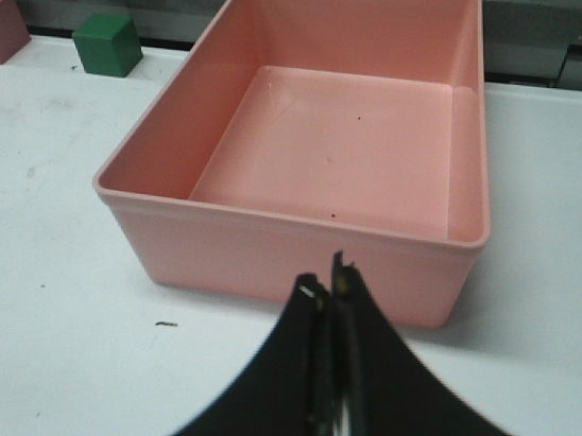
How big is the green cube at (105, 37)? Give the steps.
Physical span: about 7.3 cm
Edges: (97, 14), (118, 75)
Span in pixels = sqrt((118 - 97)^2 + (75 - 14)^2) = 65 px
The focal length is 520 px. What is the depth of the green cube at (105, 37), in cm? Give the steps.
Depth = focal length * physical span / span in pixels = 520 * 7.3 / 65 = 58.4 cm
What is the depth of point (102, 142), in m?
0.511
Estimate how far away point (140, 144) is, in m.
0.369
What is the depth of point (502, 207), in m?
0.445
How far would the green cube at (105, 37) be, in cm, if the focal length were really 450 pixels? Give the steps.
Depth = focal length * physical span / span in pixels = 450 * 7.3 / 65 = 50.5 cm
